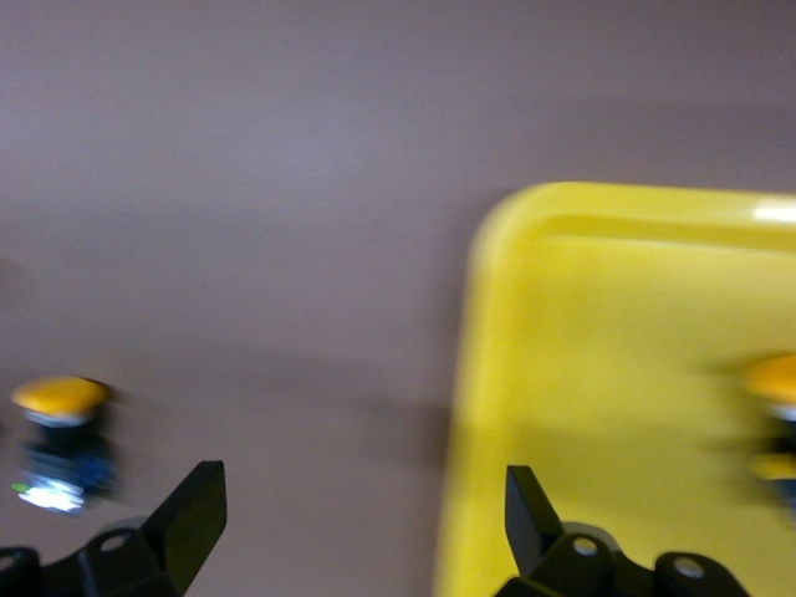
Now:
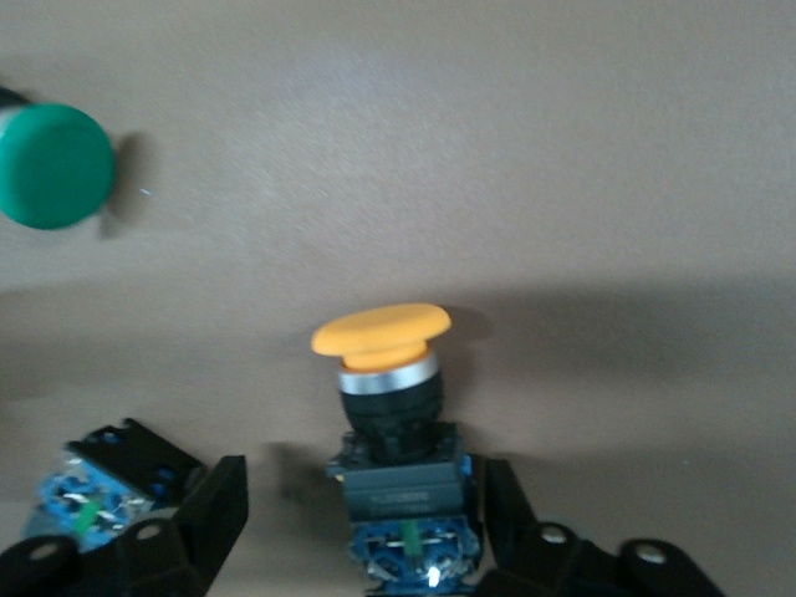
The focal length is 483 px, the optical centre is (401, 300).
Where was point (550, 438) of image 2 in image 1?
[148, 457]
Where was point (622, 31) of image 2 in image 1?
[197, 288]
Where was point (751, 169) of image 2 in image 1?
[239, 367]
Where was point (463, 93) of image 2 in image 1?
[130, 293]
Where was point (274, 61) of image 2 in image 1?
[52, 249]
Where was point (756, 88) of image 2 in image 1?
[246, 332]
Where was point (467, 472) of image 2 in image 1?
[92, 463]
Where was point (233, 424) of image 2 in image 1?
[14, 410]
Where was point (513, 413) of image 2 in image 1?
[134, 441]
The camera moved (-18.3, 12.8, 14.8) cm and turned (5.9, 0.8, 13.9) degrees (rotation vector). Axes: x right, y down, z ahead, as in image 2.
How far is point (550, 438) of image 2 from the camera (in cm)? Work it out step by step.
Same point in image 1: (148, 457)
Lens distortion: small
Without the rotation = (148, 457) rotated by (-5.9, -0.8, -13.9) degrees = (181, 576)
Shift in x = 181 − 550 = -369 px
Pixels from centre = 181 − 401 = -220 px
Depth = (focal length × move right − pixels from centre × move ahead) ÷ shift = (483 × (-18.3) − (-220) × 14.8) ÷ (-369) = (-8838.9 − (-3256)) ÷ (-369) = -5582.9 ÷ (-369) = 15.1 cm
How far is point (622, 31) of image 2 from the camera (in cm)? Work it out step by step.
Same point in image 1: (197, 288)
Lens distortion: small
Without the rotation = (197, 288) rotated by (-5.9, -0.8, -13.9) degrees = (197, 388)
Shift in x = 197 − 622 = -425 px
Pixels from centre = 197 − 401 = -204 px
Depth = (focal length × move right − pixels from centre × move ahead) ÷ shift = (483 × (-18.3) − (-204) × 14.8) ÷ (-425) = (-8838.9 − (-3019.2)) ÷ (-425) = -5819.7 ÷ (-425) = 13.7 cm
